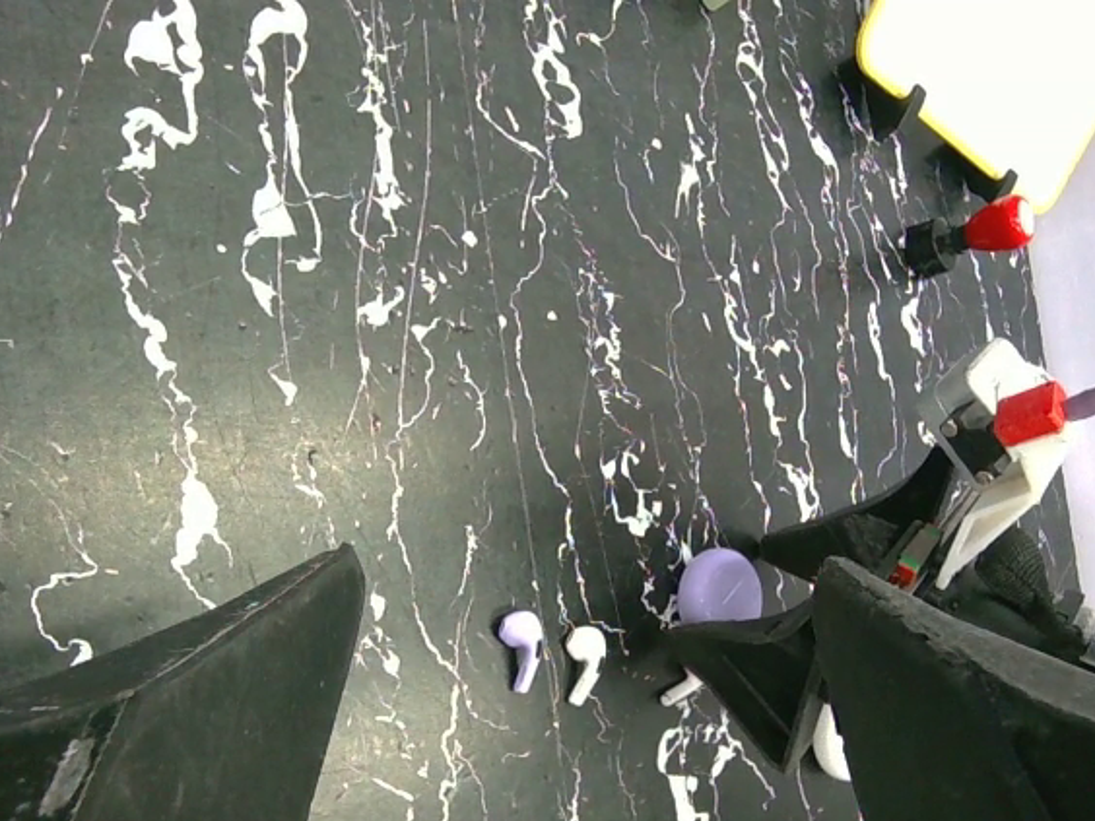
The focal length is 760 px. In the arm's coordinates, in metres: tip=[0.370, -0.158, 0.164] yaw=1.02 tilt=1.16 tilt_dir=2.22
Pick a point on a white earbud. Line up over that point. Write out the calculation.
White earbud: at (585, 658)
Going straight down, the gripper lands at: (310, 575)
Gap right in the image ≈ 0.116 m
Gap up in the image ≈ -0.032 m
Image right, in the arm's axes = (cos(yaw), sin(yaw)) = (cos(1.02), sin(1.02)) = (0.523, 0.852)
Image up, in the arm's axes = (-sin(yaw), cos(yaw)) = (-0.852, 0.523)
Move = gap right · image right + gap up · image up = 0.116 · (0.523, 0.852) + (-0.032) · (-0.852, 0.523) = (0.088, 0.082) m
Target = tip + move = (0.370, -0.158) + (0.088, 0.082) = (0.458, -0.076) m
Distance to move = √(0.088² + 0.082²) = 0.120 m
Lined up before moving (within 0.02 m)? 0.120 ≥ 0.02, so no
